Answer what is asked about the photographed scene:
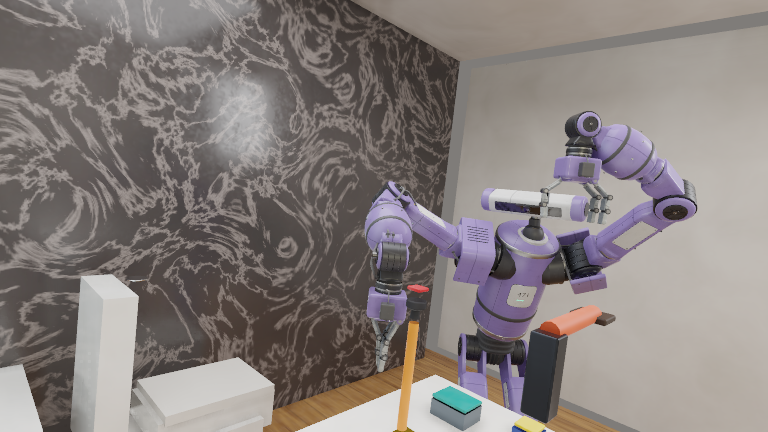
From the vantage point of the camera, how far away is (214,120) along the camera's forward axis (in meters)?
2.040

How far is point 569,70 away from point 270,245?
2.560m

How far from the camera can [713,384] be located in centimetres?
249.0

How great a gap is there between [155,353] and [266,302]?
60.3 cm

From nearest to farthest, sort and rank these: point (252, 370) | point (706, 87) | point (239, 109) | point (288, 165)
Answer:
point (252, 370)
point (239, 109)
point (288, 165)
point (706, 87)

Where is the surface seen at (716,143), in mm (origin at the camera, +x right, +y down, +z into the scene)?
(2040, -445, 2522)

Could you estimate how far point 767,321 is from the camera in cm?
233.6

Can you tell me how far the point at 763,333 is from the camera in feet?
7.696

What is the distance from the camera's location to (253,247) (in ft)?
7.468

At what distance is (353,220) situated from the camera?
9.154ft

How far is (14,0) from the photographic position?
1478mm

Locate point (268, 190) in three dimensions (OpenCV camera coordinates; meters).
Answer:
(-0.647, -0.143, 2.301)

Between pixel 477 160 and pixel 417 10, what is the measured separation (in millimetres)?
1482

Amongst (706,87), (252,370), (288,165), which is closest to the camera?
(252,370)

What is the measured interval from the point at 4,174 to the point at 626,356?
3.503m

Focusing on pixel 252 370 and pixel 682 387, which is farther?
pixel 682 387

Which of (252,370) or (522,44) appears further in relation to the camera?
(522,44)

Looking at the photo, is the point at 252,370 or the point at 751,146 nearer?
the point at 252,370

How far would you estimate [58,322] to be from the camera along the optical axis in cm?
168.4

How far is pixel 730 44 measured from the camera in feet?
8.179

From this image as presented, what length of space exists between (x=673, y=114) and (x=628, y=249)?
1.970 m

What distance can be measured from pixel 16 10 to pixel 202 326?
59.47 inches

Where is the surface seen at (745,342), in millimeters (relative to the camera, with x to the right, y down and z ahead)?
(2109, 738, 2397)
